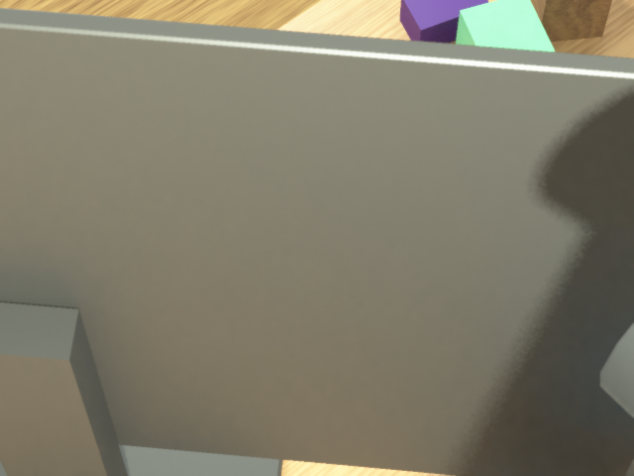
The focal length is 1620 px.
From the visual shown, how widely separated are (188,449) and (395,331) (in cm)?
20.0

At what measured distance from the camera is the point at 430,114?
55.8cm

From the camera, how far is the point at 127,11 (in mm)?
2168

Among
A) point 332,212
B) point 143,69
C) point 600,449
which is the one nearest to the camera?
point 143,69

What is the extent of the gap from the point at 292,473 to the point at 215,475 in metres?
0.048

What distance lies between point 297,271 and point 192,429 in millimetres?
200

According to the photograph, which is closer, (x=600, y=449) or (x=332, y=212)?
(x=332, y=212)

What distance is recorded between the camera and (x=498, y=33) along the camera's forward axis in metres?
1.068

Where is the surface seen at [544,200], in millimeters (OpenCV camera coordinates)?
(85, -14, 602)

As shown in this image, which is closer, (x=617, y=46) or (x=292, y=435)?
(x=292, y=435)

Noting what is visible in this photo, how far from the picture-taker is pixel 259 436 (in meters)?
0.842

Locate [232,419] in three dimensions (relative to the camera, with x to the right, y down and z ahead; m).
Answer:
(-0.043, 0.093, 0.825)

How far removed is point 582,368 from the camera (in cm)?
72.9

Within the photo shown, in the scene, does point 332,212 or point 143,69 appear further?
point 332,212

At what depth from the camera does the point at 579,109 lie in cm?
54.7

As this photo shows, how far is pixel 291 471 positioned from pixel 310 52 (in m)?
0.493

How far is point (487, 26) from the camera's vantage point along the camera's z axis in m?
1.070

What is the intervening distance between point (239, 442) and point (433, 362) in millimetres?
156

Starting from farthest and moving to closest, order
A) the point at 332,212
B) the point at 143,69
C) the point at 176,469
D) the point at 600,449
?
the point at 176,469
the point at 600,449
the point at 332,212
the point at 143,69

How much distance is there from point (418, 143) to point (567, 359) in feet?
0.615

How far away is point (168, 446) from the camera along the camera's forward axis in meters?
0.868

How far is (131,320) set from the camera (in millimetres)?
731

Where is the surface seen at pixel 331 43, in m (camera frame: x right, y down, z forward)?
(0.005, -0.064, 0.533)
